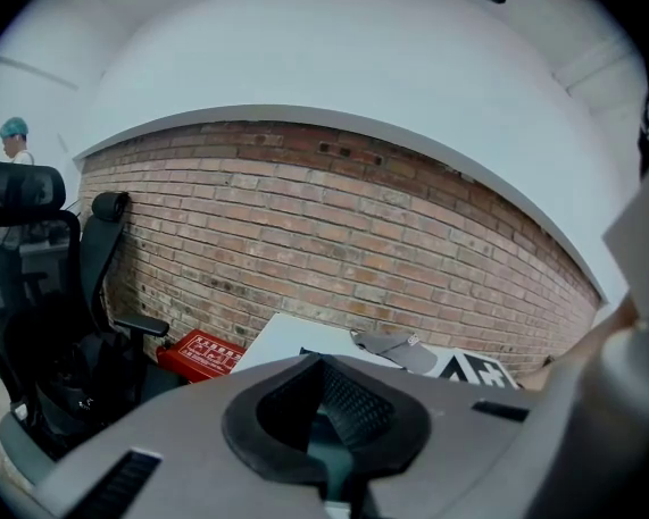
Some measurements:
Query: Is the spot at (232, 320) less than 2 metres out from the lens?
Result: yes
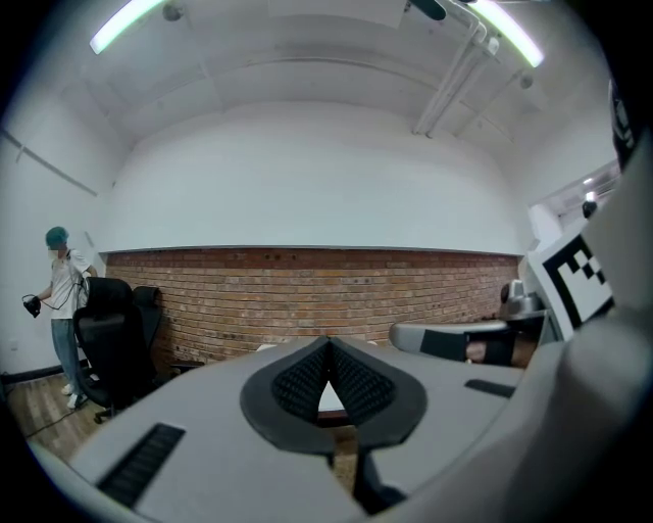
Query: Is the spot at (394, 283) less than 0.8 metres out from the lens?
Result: no
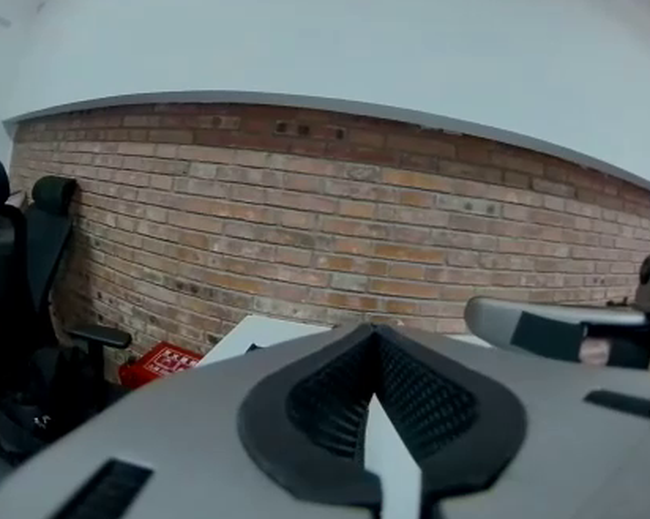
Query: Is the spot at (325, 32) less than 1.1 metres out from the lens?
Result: yes
